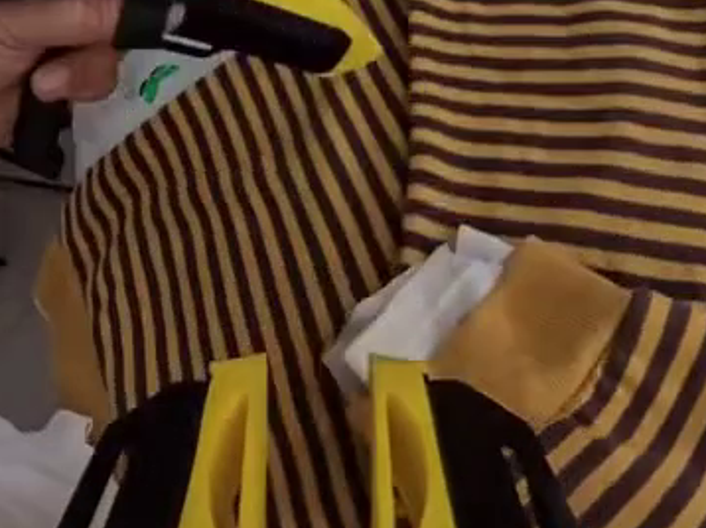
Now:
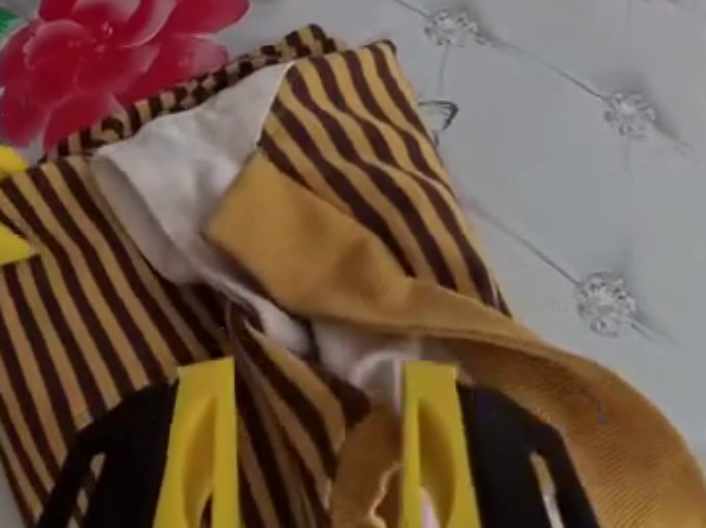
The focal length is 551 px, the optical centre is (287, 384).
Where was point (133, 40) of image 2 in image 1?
out of view
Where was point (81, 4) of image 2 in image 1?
out of view
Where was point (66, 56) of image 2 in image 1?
out of view
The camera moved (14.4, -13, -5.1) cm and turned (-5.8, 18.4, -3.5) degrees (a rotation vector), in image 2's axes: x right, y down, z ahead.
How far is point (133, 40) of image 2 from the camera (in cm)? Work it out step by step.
Same point in image 1: out of view, so can't triangulate
Estimated depth ~ 31.7 cm
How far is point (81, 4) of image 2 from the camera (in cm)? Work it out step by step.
Same point in image 1: out of view, so can't triangulate
Estimated depth ~ 33.4 cm
